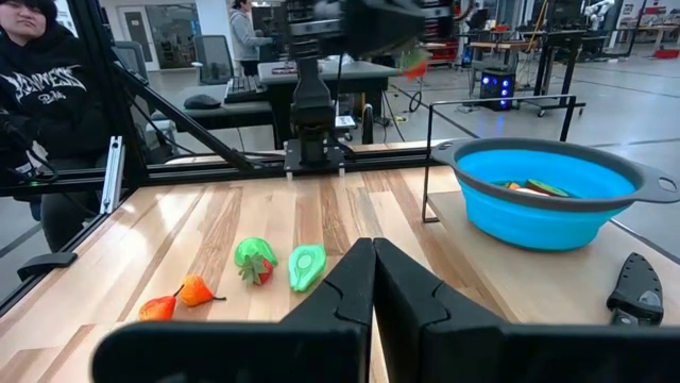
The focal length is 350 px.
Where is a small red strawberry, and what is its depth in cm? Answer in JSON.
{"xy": [256, 271], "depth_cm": 40.5}
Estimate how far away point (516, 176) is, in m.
0.477
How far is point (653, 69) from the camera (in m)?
5.335
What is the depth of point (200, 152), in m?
0.865
